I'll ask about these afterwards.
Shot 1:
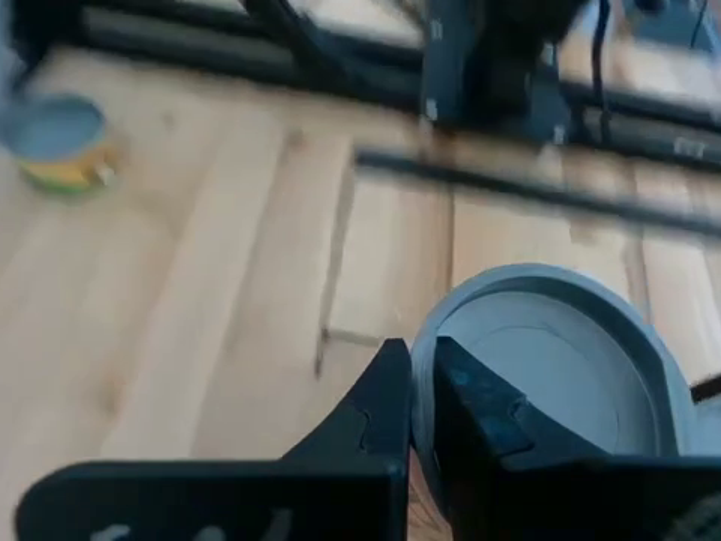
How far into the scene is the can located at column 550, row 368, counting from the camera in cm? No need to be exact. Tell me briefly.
Around 11 cm.

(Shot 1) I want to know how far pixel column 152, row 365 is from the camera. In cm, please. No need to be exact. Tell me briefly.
Estimated at 29 cm.

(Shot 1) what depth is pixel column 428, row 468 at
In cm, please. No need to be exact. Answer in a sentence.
The depth is 9 cm.

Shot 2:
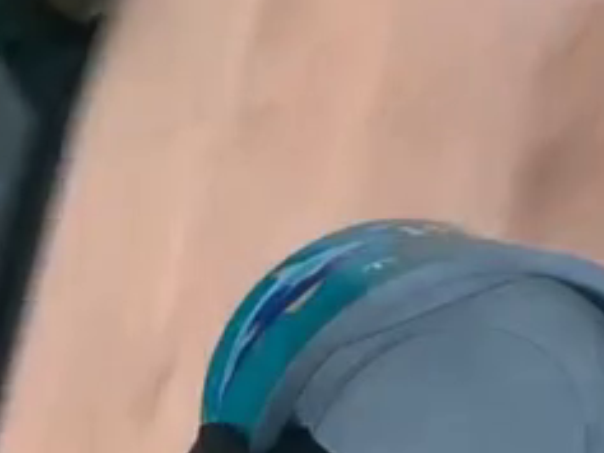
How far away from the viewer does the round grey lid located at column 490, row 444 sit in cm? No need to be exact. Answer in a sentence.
That's 13 cm.

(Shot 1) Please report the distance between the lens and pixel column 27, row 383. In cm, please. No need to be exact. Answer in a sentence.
That's 27 cm.

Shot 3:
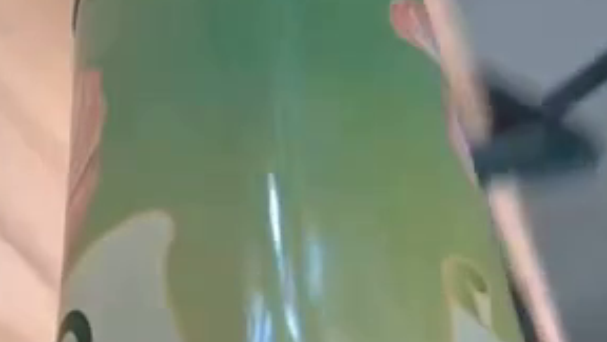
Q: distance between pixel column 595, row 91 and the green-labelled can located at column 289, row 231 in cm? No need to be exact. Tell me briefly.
Looks like 157 cm.

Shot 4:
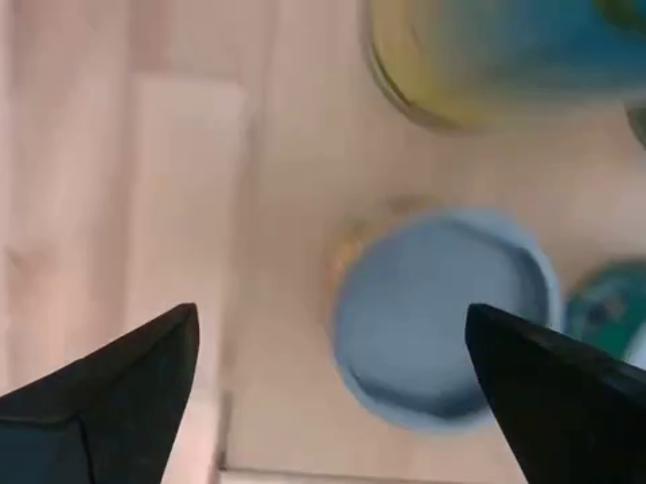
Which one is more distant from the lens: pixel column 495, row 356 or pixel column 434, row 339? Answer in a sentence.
That would be pixel column 434, row 339.

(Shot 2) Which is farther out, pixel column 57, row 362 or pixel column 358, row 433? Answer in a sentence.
Pixel column 57, row 362 is the farther one.

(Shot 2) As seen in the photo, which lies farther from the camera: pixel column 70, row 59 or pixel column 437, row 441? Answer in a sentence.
Pixel column 70, row 59 is the more distant one.

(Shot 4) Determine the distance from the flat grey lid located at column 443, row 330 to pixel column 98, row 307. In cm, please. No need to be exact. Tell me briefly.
Estimated: 14 cm.

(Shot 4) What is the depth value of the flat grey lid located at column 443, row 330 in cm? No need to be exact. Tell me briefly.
15 cm, roughly.

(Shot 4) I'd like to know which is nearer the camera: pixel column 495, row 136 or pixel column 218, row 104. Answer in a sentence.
Pixel column 495, row 136 is nearer the lens.

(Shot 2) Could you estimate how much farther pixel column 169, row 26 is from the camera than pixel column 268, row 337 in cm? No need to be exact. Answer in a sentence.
My estimate is 17 cm.

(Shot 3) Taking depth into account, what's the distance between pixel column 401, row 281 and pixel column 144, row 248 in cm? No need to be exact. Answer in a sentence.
The distance is about 3 cm.

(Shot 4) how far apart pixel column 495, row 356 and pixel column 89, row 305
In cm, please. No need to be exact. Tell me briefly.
Straight line: 17 cm.

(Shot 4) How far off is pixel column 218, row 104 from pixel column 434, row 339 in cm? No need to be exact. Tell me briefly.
Roughly 12 cm.

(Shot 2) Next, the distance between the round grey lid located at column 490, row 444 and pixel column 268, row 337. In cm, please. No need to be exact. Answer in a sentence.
I'd say 4 cm.

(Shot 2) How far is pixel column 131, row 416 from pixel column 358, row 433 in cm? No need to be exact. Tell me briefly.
approx 15 cm

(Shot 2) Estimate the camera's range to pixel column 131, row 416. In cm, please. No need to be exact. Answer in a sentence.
I'd estimate 27 cm.

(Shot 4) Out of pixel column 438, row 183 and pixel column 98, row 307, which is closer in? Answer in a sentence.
Pretty sure it's pixel column 438, row 183.

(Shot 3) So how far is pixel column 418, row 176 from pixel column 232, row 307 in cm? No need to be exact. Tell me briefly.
About 3 cm, straight-line.

